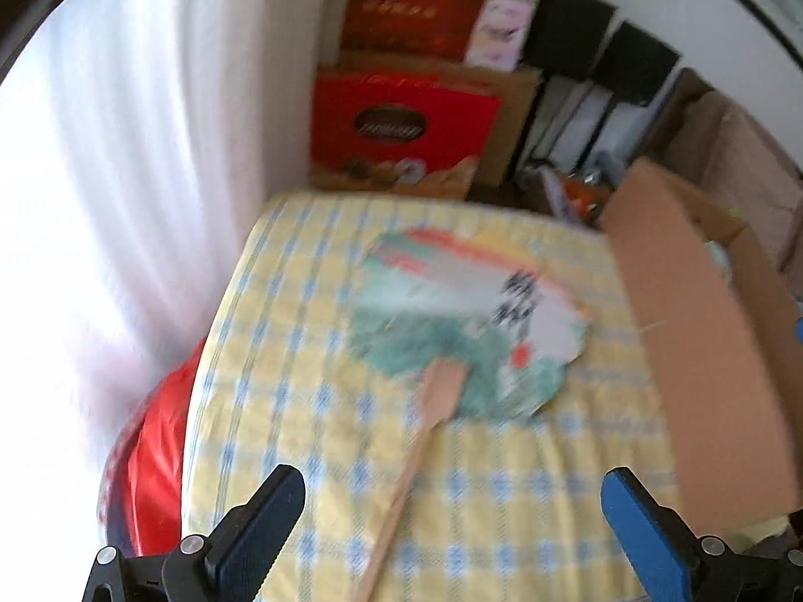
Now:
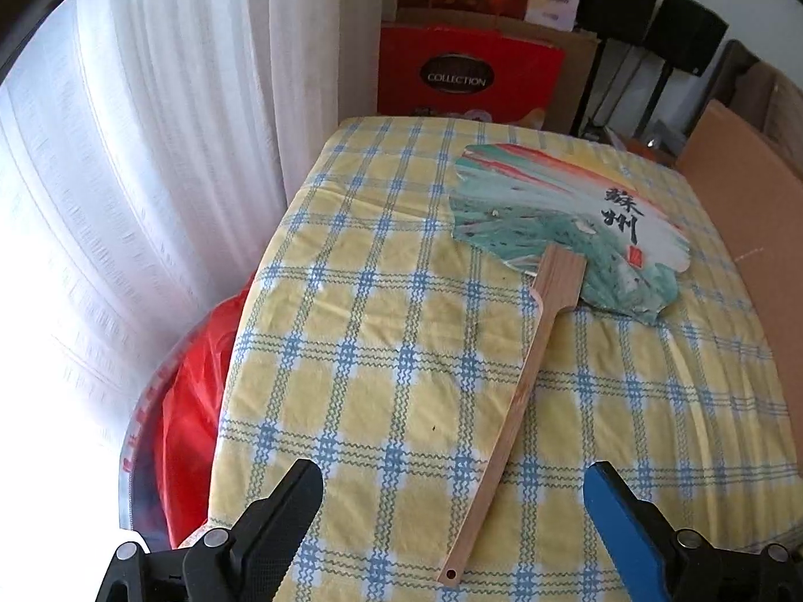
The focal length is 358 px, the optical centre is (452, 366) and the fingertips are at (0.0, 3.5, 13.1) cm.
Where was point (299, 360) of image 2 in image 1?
[235, 464]
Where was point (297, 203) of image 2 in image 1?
[225, 307]
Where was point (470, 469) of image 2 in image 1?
[362, 551]
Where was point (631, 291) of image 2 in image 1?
[510, 394]
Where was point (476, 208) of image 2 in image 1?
[375, 318]
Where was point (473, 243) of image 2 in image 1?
[369, 358]
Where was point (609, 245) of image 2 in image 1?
[493, 348]
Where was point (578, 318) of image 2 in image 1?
[455, 426]
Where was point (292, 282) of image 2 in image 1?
[224, 394]
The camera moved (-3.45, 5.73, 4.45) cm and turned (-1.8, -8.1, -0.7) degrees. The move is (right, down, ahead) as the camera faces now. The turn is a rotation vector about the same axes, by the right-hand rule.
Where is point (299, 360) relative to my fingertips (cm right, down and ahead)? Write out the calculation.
In image 1: (235, 464)
Lens distortion: too large to triangulate
Estimated depth ~ 16.1 cm
Right of the camera ~ -7.4 cm
Down from the camera ~ -0.3 cm
From the fingertips = (right, down, depth) - fingertips = (-7.4, -0.3, 16.1) - (0.0, 3.5, 13.1) = (-7.4, -3.8, 3.0) cm
Between the fingers? no
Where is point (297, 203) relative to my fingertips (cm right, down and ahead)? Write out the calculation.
In image 1: (225, 307)
Lens distortion: too large to triangulate
Estimated depth ~ 21.3 cm
Right of the camera ~ -10.8 cm
Down from the camera ~ -11.4 cm
From the fingertips = (right, down, depth) - fingertips = (-10.8, -11.4, 21.3) - (0.0, 3.5, 13.1) = (-10.8, -14.9, 8.2) cm
Between the fingers? no
